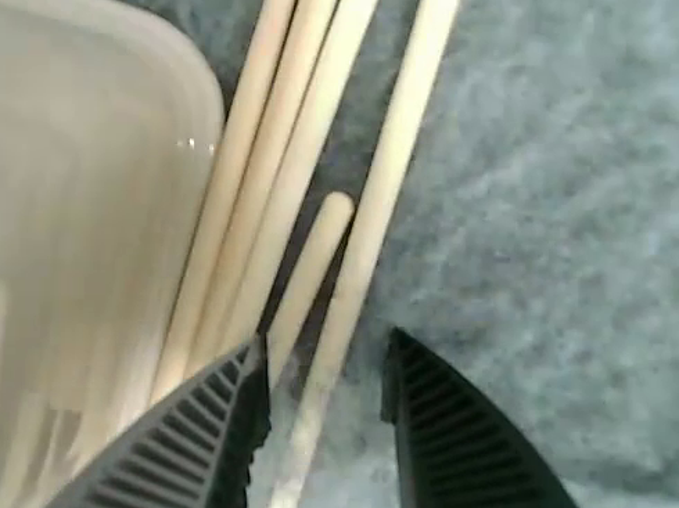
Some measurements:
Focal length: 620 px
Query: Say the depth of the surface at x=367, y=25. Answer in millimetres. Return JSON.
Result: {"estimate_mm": 97}
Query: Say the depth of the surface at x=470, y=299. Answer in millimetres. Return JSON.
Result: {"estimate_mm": 107}
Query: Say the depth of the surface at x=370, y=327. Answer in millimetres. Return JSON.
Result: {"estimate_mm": 111}
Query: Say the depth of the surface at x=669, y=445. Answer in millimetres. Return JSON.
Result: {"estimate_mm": 110}
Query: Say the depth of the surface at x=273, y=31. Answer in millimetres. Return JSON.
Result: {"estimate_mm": 99}
